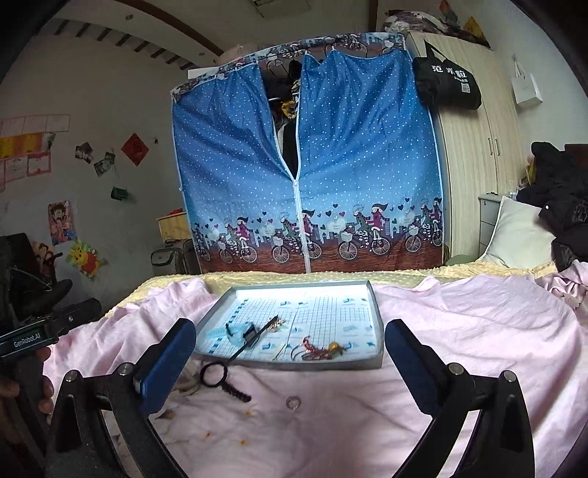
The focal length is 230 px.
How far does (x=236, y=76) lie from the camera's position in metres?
1.006

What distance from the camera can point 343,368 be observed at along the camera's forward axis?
0.977ft

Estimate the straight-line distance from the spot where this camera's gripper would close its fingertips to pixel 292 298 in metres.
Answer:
0.415

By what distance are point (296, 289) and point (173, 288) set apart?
34.8 cm

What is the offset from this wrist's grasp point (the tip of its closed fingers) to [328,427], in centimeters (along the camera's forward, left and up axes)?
(8.0, -4.4, -16.7)

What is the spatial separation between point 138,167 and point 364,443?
2897mm

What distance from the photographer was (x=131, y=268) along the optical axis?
77.93 inches

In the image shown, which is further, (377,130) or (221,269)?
(221,269)

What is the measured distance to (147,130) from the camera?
2093 millimetres

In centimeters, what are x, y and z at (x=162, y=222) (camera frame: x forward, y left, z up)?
(163.9, 105.3, 27.7)

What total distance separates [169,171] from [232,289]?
2.670 metres

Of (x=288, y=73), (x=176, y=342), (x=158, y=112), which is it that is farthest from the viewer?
(x=158, y=112)

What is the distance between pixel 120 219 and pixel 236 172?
1.622m

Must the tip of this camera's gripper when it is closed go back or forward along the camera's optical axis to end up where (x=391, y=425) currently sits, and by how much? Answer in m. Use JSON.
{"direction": "forward", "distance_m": 0.055}

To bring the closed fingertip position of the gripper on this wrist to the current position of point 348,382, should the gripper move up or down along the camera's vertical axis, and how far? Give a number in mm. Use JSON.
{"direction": "down", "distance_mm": 142}

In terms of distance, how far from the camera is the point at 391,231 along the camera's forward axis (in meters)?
1.048

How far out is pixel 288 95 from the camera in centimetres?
100.2

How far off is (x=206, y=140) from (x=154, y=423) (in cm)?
138.9

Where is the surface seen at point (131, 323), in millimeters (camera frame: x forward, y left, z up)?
(424, 380, -160)

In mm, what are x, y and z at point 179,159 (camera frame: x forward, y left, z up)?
(1258, 725, 638)

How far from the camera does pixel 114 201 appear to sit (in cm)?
175.7

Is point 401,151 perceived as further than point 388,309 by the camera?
Yes

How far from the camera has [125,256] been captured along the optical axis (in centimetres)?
190.0

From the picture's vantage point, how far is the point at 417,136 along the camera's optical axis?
2.852 ft

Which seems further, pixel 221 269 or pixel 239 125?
pixel 221 269

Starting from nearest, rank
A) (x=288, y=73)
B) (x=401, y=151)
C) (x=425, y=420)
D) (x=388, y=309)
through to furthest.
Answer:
(x=425, y=420)
(x=388, y=309)
(x=401, y=151)
(x=288, y=73)

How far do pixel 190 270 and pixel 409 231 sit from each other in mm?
1403
